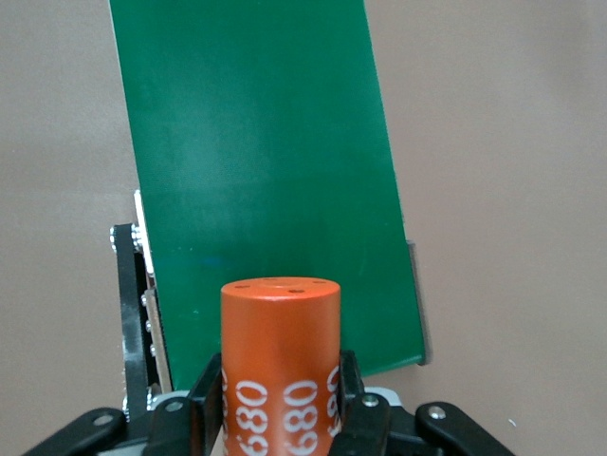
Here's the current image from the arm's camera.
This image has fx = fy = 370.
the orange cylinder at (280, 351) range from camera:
4.7 inches.
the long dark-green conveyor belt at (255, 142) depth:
8.3 inches.
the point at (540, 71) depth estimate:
13.2 inches.
